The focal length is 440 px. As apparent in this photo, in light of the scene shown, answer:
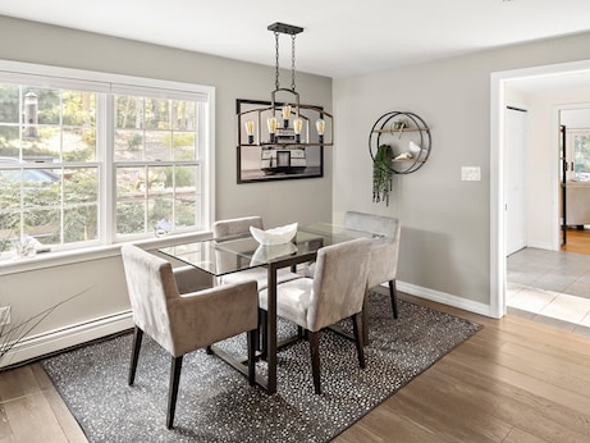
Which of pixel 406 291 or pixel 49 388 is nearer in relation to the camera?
pixel 49 388

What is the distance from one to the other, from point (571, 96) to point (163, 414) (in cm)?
648

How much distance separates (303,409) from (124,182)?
2.30 meters

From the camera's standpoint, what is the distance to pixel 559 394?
2.60 meters

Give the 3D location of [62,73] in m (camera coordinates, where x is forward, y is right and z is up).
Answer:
(3.15, -1.65, 1.05)

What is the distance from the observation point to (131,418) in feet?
7.97

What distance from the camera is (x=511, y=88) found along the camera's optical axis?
5834 mm

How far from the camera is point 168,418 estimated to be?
2.33 metres

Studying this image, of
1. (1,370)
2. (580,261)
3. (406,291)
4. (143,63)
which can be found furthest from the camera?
(580,261)

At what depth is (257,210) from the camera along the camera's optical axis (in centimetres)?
447

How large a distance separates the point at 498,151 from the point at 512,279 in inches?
79.1

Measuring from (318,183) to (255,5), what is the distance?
102 inches

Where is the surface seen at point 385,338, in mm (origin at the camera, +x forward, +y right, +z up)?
(3412, 717, -921)

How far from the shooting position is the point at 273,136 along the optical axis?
10.3 ft

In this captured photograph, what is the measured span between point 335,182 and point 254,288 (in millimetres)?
2841

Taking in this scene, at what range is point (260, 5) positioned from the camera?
2.68 metres

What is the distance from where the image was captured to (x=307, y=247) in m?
3.01

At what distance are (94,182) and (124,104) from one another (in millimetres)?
676

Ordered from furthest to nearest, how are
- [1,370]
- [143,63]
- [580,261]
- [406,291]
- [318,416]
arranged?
[580,261]
[406,291]
[143,63]
[1,370]
[318,416]

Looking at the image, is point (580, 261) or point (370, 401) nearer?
point (370, 401)

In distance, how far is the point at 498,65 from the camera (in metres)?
3.66

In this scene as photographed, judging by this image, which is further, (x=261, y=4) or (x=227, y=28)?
(x=227, y=28)

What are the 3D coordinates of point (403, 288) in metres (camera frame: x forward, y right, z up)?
(4.56, 1.15, -0.71)
